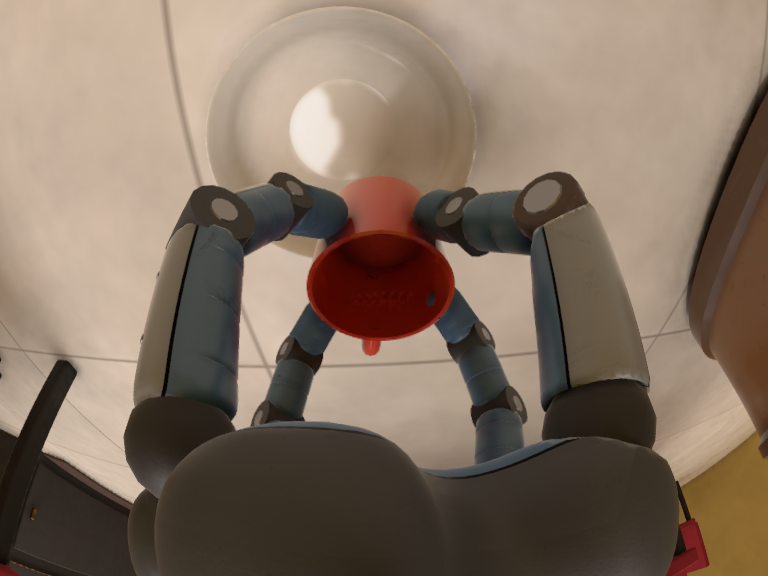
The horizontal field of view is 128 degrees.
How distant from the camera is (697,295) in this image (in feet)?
1.082

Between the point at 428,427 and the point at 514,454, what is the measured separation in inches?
21.25

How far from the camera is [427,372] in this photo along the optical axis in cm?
44.2

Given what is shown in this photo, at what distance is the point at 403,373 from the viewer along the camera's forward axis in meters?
0.441

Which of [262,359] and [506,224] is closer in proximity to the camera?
[506,224]

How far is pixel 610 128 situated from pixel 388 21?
0.214 metres

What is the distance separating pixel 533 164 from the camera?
0.263 metres

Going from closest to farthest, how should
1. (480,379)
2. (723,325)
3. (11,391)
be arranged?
(480,379)
(723,325)
(11,391)

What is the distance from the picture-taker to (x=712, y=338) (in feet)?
1.095

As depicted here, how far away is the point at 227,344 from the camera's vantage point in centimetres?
6.5

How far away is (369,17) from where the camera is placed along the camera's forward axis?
6.10 inches

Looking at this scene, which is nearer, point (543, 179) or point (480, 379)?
point (543, 179)

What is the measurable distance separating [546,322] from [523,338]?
37.4 centimetres

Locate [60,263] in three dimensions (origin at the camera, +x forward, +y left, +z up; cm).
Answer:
(30.1, 41.4, 3.1)

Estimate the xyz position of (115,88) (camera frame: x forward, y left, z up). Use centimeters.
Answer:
(19.3, 22.8, 16.9)

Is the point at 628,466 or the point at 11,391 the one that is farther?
the point at 11,391

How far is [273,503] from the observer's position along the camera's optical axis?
2.6 centimetres

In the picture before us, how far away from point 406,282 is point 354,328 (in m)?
0.046

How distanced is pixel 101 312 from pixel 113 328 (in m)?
0.031

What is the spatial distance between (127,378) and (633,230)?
755mm

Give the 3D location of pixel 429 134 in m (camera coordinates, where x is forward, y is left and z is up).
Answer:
(0.233, -0.033, 0.112)

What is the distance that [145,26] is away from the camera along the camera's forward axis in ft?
0.544

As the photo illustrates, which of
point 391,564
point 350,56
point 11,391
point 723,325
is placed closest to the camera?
point 391,564
